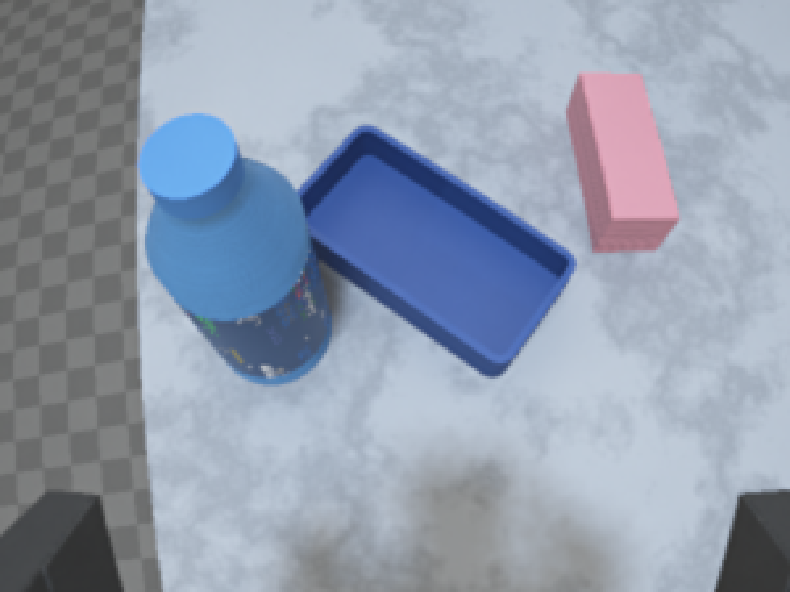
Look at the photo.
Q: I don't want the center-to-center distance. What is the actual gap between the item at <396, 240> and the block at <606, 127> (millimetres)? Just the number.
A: 23
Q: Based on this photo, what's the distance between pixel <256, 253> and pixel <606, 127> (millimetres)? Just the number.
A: 205
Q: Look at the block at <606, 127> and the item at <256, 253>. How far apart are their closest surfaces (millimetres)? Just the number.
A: 139
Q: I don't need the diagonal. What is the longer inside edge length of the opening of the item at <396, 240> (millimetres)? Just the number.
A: 125
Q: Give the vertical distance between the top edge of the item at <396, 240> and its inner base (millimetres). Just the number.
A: 23
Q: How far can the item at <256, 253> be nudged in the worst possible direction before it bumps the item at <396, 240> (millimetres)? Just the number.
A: 13
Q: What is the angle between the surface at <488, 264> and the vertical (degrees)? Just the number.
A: 90
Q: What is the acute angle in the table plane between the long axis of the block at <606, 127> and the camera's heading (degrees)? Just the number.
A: 2
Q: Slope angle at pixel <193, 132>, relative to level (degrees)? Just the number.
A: 0
